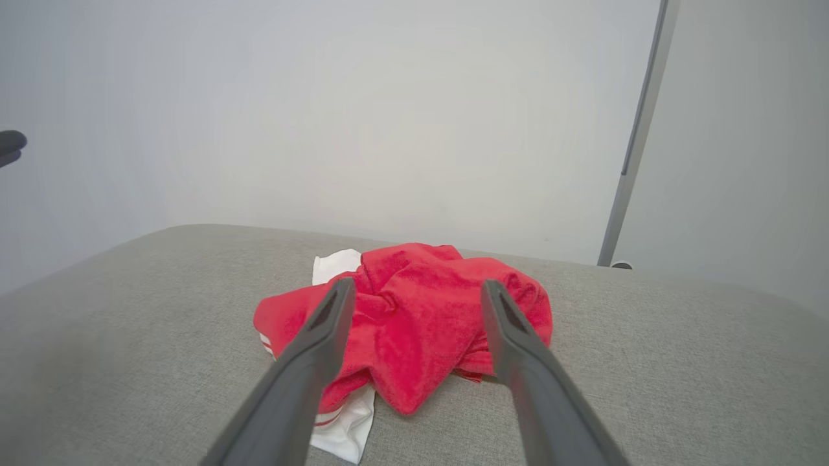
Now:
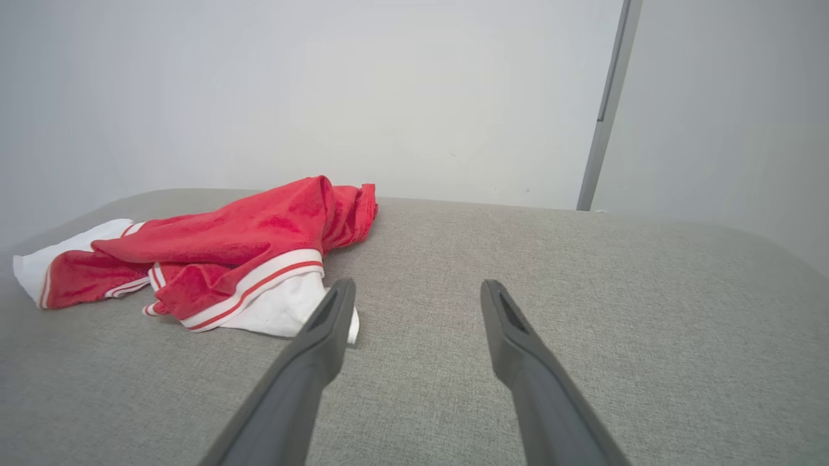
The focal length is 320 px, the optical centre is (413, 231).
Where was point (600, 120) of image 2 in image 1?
[623, 174]
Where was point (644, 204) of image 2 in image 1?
[668, 257]
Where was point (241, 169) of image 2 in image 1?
[267, 205]
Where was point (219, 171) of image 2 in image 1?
[245, 206]
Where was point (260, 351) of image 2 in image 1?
hidden
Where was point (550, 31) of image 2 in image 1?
[574, 90]
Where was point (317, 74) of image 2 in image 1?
[348, 120]
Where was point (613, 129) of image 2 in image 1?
[636, 184]
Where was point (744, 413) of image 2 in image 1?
out of view
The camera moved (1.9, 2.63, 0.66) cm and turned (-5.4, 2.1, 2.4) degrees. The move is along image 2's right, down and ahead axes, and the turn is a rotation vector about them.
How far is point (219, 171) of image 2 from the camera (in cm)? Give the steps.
Match in image 1: (245, 206)
Lens distortion: small
Corrected for the turn = (245, 206) rotated by (5.4, -2.1, -2.4) degrees = (226, 182)
Shift in y = 182 - 171 = 11 px
Pixels from centre = 182 - 231 = -49 px
Depth = (focal length · move down - pixels from centre · move ahead) / shift = (320 · 2.63 - (-49) · 0.66) / 11 = (841.6 - (-32.34)) / 11 = 873.94 / 11 = 79.4 cm
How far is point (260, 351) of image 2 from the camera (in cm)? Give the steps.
Match in image 1: hidden, so can't triangulate
Depth ≈ 24.0 cm
